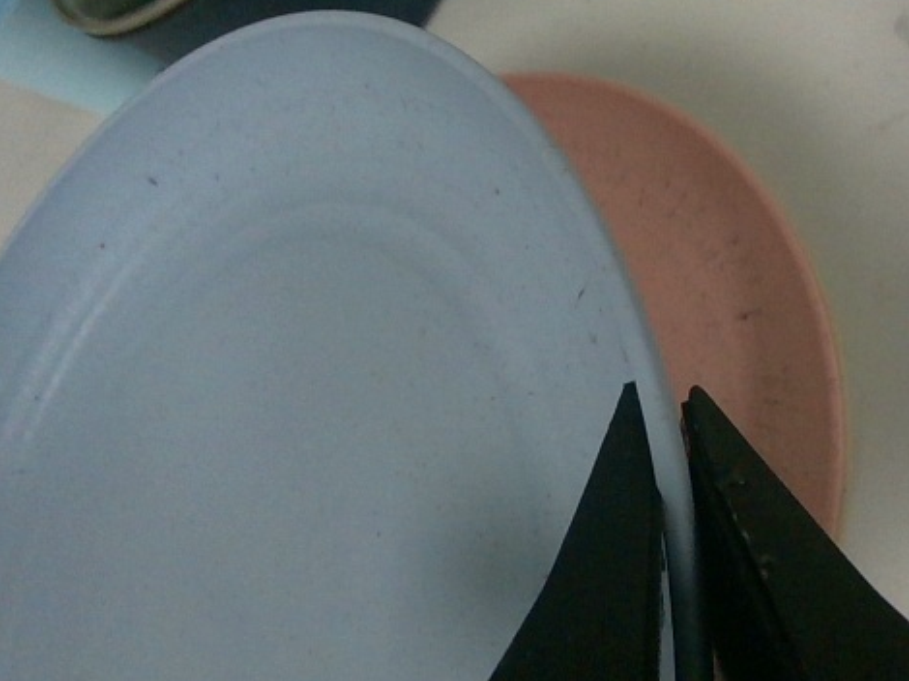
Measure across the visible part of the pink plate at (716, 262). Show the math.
True size: about 14.3 cm
Edge pixels: (610, 84), (841, 509)
Apparent size = sqrt((841 - 610)^2 + (509 - 84)^2) = 484 px
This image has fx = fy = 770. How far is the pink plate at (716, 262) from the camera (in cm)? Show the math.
Distance from the camera = focal length * true size / apparent size = 770 * 14.3 / 484 = 22.8 cm
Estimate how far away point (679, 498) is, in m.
0.08
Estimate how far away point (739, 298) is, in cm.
21.7
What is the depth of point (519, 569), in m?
0.12
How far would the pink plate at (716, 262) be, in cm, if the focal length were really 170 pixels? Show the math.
Distance from the camera = focal length * true size / apparent size = 170 * 14.3 / 484 = 5.0 cm
